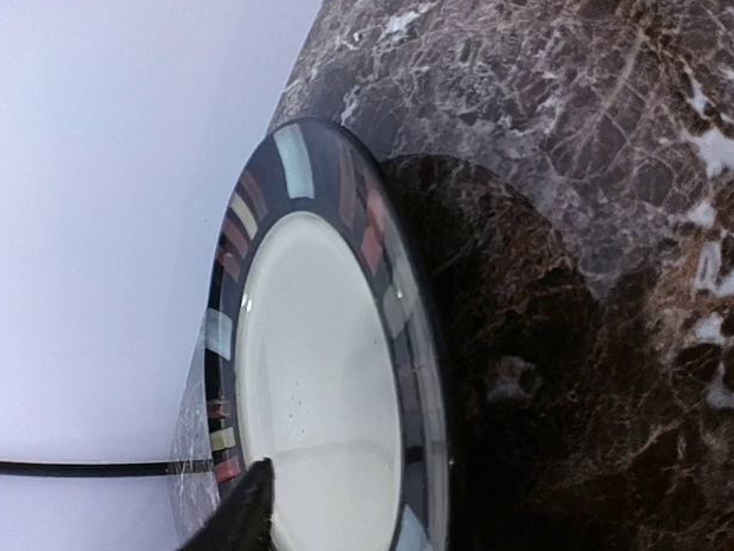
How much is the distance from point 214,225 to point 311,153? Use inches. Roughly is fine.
10 inches
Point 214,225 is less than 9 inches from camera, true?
No
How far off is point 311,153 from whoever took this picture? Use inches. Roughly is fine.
5 inches
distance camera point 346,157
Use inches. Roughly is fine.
4 inches
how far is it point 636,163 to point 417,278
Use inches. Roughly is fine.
2 inches
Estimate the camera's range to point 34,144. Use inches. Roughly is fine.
9 inches
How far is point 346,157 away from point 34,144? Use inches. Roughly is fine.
11 inches
